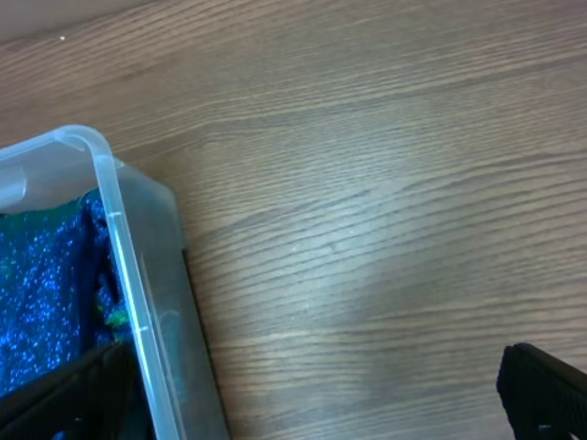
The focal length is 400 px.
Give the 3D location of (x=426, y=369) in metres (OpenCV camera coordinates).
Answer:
(0.122, 0.138, 0.358)

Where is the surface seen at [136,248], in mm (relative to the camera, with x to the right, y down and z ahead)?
(-111, 20, 289)

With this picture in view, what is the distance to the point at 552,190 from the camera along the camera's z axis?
350 millimetres

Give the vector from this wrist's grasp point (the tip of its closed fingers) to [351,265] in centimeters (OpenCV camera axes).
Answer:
(5.1, 0.9, 28.4)

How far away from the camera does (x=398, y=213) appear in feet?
1.230

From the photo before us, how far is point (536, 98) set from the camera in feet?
1.180

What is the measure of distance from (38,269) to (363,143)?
0.287 metres

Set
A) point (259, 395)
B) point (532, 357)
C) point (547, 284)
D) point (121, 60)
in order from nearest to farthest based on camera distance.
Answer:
point (532, 357) < point (547, 284) < point (259, 395) < point (121, 60)

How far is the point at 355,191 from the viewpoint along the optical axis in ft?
1.261

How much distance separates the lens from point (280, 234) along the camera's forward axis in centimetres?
39.4

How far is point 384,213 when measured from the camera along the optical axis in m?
0.377

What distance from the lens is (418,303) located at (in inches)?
14.33

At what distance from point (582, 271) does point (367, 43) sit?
296mm

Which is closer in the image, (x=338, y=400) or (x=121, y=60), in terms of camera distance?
(x=338, y=400)

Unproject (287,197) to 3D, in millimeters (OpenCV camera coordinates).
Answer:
(-5, -23, 396)

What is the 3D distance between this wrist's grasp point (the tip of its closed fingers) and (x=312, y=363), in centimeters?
30.1

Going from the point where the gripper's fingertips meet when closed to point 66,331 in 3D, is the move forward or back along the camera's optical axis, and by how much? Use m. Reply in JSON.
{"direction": "forward", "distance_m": 0.183}

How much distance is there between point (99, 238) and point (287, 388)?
0.217 metres

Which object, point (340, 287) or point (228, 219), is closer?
point (340, 287)

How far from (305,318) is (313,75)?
243 mm

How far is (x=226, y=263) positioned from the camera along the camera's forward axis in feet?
1.320

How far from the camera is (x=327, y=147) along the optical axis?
1.290 feet

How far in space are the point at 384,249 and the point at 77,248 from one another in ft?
0.833

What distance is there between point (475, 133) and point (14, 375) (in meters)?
0.417

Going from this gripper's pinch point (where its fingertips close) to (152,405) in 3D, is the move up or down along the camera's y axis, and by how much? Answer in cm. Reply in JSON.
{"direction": "down", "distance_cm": 8.6}

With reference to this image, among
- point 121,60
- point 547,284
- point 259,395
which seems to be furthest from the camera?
point 121,60
